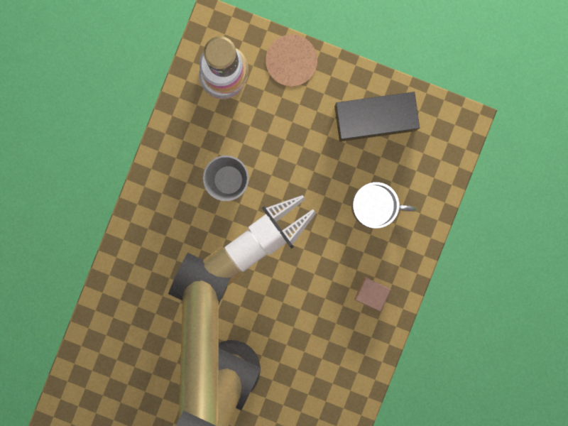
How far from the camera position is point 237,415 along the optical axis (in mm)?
2545

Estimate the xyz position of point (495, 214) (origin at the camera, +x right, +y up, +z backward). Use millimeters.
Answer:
(495, -2, -3222)

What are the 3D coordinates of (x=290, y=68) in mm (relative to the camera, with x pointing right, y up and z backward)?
(12, 266, -2545)

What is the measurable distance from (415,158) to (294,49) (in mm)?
301

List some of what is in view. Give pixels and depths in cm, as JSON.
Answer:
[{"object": "mug", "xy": [377, 205], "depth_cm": 254.3}, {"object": "can", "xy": [221, 56], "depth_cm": 223.5}]

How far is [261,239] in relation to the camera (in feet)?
7.934

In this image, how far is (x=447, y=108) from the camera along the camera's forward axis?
2549 mm

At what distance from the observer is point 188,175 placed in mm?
2548

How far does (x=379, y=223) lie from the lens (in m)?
2.543

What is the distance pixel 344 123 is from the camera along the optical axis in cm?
246.5

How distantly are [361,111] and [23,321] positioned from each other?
1.148 meters

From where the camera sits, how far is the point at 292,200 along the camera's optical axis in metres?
2.447

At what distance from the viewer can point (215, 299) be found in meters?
2.390

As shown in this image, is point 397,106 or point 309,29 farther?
point 309,29

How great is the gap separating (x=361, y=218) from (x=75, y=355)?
585 mm

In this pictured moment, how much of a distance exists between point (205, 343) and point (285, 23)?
115.3 cm

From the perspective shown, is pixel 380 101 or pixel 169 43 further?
pixel 169 43
